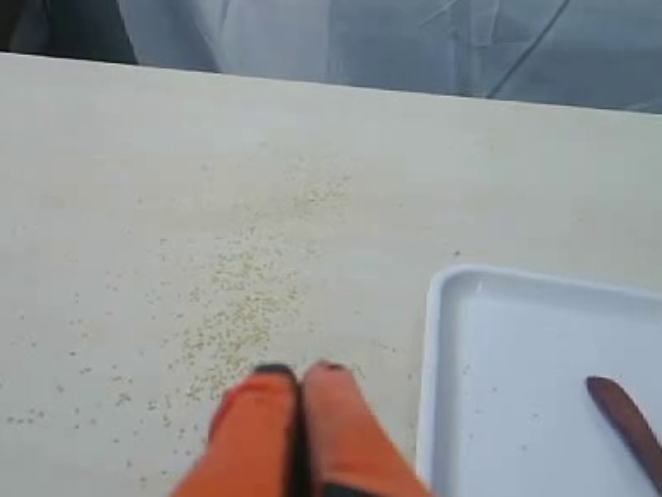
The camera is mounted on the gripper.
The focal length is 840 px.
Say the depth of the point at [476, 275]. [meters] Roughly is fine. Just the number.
0.46
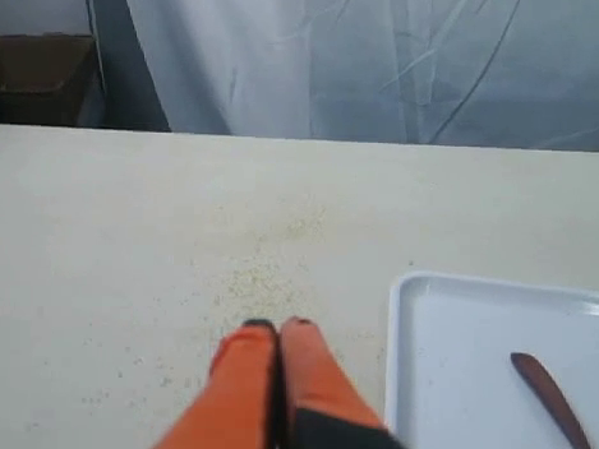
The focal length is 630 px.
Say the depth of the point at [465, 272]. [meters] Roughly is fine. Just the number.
0.49
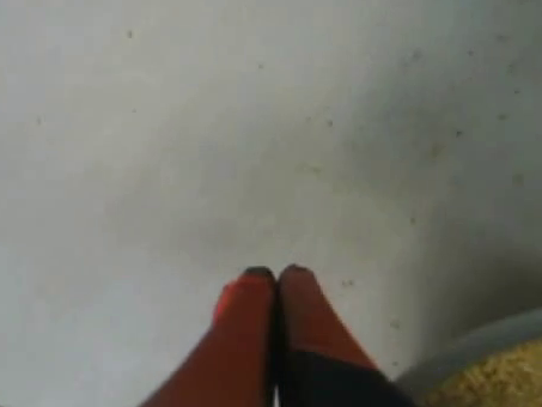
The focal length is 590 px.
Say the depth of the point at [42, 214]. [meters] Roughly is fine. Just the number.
0.18
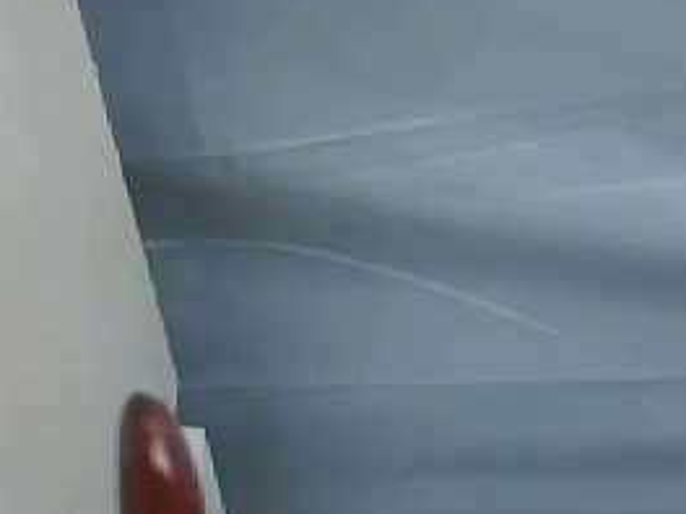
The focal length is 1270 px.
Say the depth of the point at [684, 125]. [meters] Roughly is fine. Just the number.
0.81
